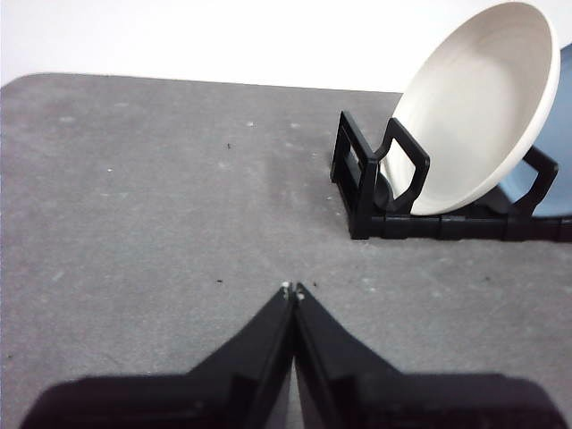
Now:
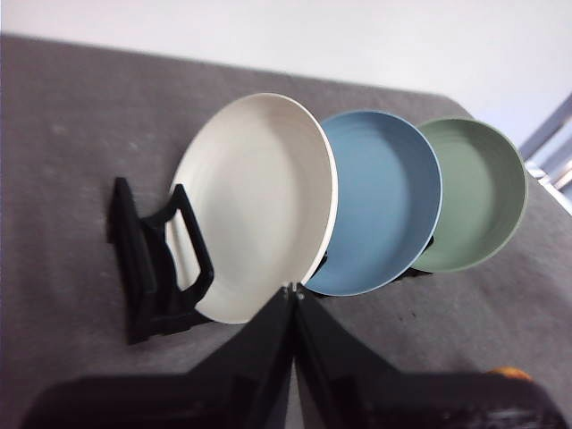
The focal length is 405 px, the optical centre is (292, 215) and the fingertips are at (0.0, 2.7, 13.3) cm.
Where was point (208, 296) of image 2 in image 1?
[421, 201]
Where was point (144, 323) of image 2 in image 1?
[364, 220]
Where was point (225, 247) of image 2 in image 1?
[437, 166]
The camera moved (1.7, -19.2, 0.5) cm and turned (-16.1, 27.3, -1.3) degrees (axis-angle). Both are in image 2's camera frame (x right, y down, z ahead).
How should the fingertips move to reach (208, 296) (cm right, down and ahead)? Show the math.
In image 1: (421, 201)
Lens distortion: small
Without the rotation = (421, 201) rotated by (16.1, -27.3, 1.3) degrees = (225, 84)
Parallax in y = 84 − 296 = -212 px
Pixels from centre = 84 − 215 = -131 px
Depth = (focal length × move down − pixels from centre × move ahead) ÷ parallax = (405 × (-19.2) − (-131) × 0.5) ÷ (-212) = (-7776 − (-65.5)) ÷ (-212) = -7710.5 ÷ (-212) = 36.4 cm
Right of the camera = (x − centre x) × depth ÷ focal length = (208 − 292) × 36.4 ÷ 405 = -7.5 cm
Down from the camera = (y − centre y) × depth ÷ focal length = (296 − 215) × 36.4 ÷ 405 = 7.3 cm
From the fingertips = (right, down, depth) − fingertips = (-7.5, 7.3, 36.4) − (0.0, 2.7, 13.3) = (-7.5, 4.6, 23.1) cm
Between the fingers? no
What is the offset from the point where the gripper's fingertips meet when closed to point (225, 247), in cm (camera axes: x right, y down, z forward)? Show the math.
In image 1: (437, 166)
Lens distortion: small
Without the rotation = (437, 166) rotated by (16.1, -27.3, 1.3) degrees = (242, 48)
Parallax in y = 48 − 247 = -199 px
Pixels from centre = 48 − 215 = -167 px
Depth = (focal length × move down − pixels from centre × move ahead) ÷ parallax = (405 × (-19.2) − (-167) × 0.5) ÷ (-199) = (-7776 − (-83.5)) ÷ (-199) = -7692.5 ÷ (-199) = 38.7 cm
Right of the camera = (x − centre x) × depth ÷ focal length = (225 − 292) × 38.7 ÷ 405 = -6.4 cm
Down from the camera = (y − centre y) × depth ÷ focal length = (247 − 215) × 38.7 ÷ 405 = 3.1 cm
From the fingertips = (right, down, depth) − fingertips = (-6.4, 3.1, 38.7) − (0.0, 2.7, 13.3) = (-6.4, 0.4, 25.4) cm
Between the fingers? no
